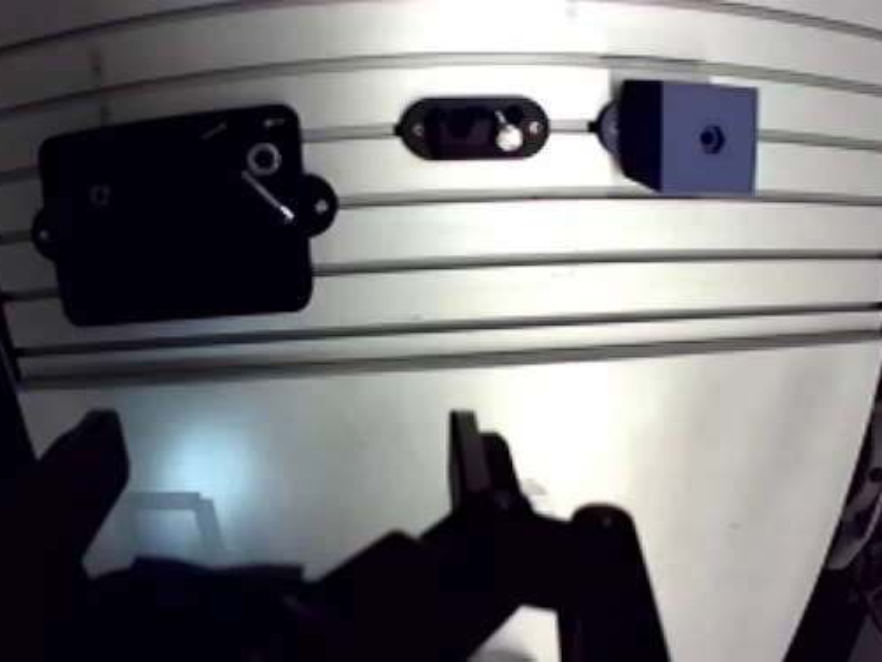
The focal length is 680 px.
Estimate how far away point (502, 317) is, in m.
0.518
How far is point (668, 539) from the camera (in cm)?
59.6
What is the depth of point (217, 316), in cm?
48.7
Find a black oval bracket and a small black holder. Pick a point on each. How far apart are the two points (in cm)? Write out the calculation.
Black oval bracket: at (465, 127), depth ≈ 43.6 cm
Small black holder: at (182, 215), depth ≈ 46.3 cm
Gap in the image plane ≈ 20.8 cm
Depth gap = 46.3 - 43.6 = 2.7 cm
Total distance = √(gap in the image plane² + depth gap²) = √(20.8² + 2.7²) = 21.0 cm
